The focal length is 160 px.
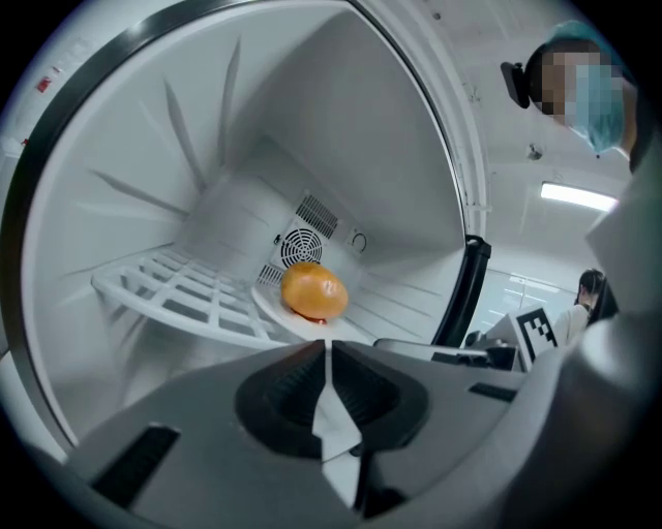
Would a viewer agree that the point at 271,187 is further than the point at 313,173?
No

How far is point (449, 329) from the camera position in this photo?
22.5 cm

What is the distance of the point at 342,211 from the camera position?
31.9 cm

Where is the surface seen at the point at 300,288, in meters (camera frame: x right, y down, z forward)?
(-0.032, 0.026, 0.164)

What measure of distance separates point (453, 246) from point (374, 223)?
16.9 centimetres

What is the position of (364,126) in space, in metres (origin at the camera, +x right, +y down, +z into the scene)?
(0.039, -0.158, 0.141)

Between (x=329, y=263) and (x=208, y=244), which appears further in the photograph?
(x=329, y=263)

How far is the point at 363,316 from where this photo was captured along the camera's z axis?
332mm

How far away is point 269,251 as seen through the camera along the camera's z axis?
0.249m

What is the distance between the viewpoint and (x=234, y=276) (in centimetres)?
22.3

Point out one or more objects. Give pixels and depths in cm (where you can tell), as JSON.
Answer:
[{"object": "white grid shelf", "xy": [175, 293]}, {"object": "food", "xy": [312, 291], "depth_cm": 16.5}, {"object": "round fan vent", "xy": [299, 248], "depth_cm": 27.7}, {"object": "white plate", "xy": [271, 309]}]

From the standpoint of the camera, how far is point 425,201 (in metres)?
0.205

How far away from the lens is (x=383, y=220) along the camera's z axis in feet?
1.007

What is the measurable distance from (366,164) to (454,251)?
0.229 m

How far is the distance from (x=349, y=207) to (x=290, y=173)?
137 mm

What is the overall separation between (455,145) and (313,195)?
0.758ft

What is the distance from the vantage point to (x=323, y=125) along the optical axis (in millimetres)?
159

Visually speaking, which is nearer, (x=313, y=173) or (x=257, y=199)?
(x=257, y=199)
